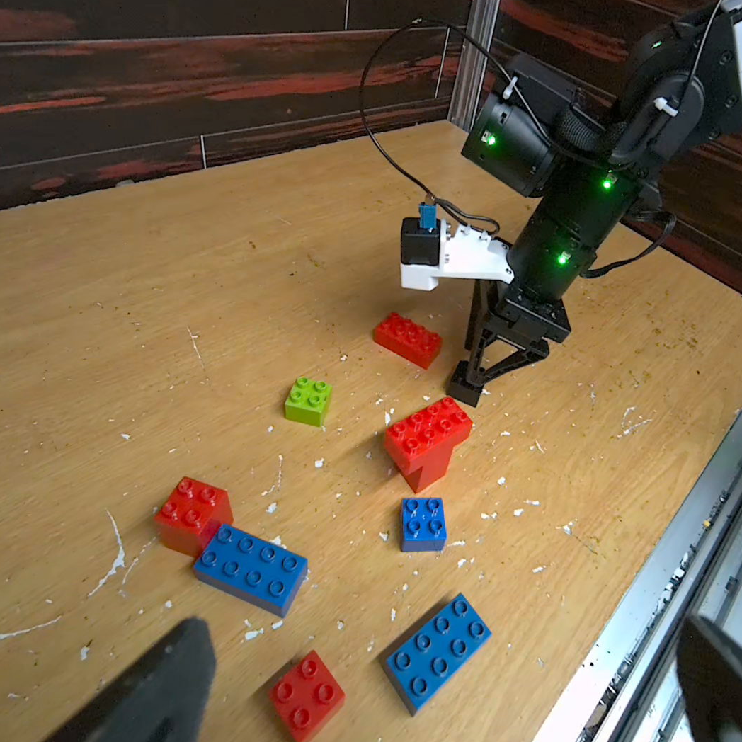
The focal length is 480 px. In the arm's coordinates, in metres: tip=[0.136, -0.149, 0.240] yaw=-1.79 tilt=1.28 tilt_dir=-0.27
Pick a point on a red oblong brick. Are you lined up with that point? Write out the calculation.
Red oblong brick: at (407, 338)
Going straight down, the gripper lands: below the picture
Offset right in the picture ≈ 0.012 m
Offset up in the picture ≈ 0.327 m
Picture right, in the arm's axes = (cos(yaw), sin(yaw)) = (cos(-1.79), sin(-1.79)) = (-0.217, -0.976)
Picture up, in the arm's axes = (-sin(yaw), cos(yaw)) = (0.976, -0.217)
Move = offset right × picture right + offset up × picture up = 0.012 × (-0.217, -0.976) + 0.327 × (0.976, -0.217) = (0.317, -0.083) m
Goal = tip + move = (0.136, -0.149) + (0.317, -0.083) = (0.453, -0.232) m
Distance to move = √(0.317² + (-0.083)²) = 0.328 m
Lined up (within 0.02 m)? 0.328 ≥ 0.02, so no
